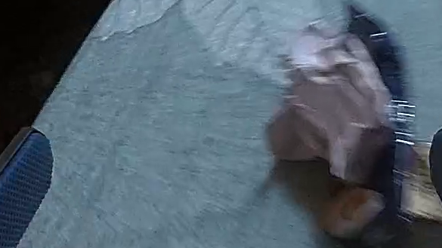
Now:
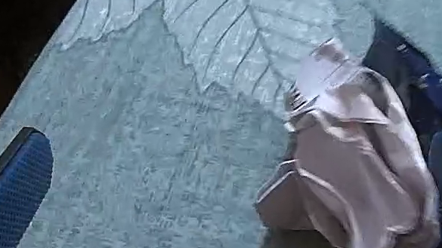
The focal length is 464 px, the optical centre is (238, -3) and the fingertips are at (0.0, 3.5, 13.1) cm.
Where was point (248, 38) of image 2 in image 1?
[252, 29]
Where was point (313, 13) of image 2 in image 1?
[303, 10]
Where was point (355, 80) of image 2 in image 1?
[334, 44]
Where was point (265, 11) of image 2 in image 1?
[264, 10]
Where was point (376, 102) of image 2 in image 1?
[347, 50]
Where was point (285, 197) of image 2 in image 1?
[283, 127]
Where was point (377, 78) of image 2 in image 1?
[349, 37]
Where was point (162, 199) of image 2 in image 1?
[190, 143]
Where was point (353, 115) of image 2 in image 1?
[331, 63]
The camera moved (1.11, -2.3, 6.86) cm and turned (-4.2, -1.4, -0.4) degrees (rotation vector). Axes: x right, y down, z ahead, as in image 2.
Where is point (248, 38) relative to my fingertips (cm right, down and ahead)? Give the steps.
Same point in image 1: (252, 29)
Lens distortion: small
Corrected for the turn = (252, 29) rotated by (4.2, 1.4, 0.4) degrees = (263, -5)
Shift in y = -5 - 38 = -43 px
Pixels from centre = -5 - (-3) = -2 px
Depth = (focal length * move down - pixels from centre * move ahead) / shift = (464 * (-2.3) - (-2) * 6.86) / (-43) = (-1067.2 - (-13.72)) / (-43) = -1053.48 / (-43) = 24.5 cm
Right of the camera = (x - centre x) * depth / focal length = (248 - 238) * 24.5 / 464 = 0.5 cm
Down from the camera = (y - centre y) * depth / focal length = (38 - (-3)) * 24.5 / 464 = 2.2 cm
From the fingertips = (right, down, depth) - fingertips = (0.5, 2.2, 24.5) - (0.0, 3.5, 13.1) = (0.5, -1.3, 11.4) cm
If I closed now, would that point be between the fingertips? no
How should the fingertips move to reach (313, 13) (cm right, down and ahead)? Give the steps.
Same point in image 1: (303, 10)
Lens distortion: small
Corrected for the turn = (303, 10) rotated by (4.2, 1.4, 0.4) degrees = (315, -24)
Shift in y = -24 - 13 = -37 px
Pixels from centre = -24 - (-3) = -21 px
Depth = (focal length * move down - pixels from centre * move ahead) / shift = (464 * (-2.3) - (-21) * 6.86) / (-37) = (-1067.2 - (-144.06)) / (-37) = -923.14 / (-37) = 24.9 cm
Right of the camera = (x - centre x) * depth / focal length = (313 - 238) * 24.9 / 464 = 4.0 cm
Down from the camera = (y - centre y) * depth / focal length = (13 - (-3)) * 24.9 / 464 = 0.9 cm
From the fingertips = (right, down, depth) - fingertips = (4.0, 0.9, 24.9) - (0.0, 3.5, 13.1) = (4.0, -2.6, 11.8) cm
If I closed now, would that point be between the fingertips? no
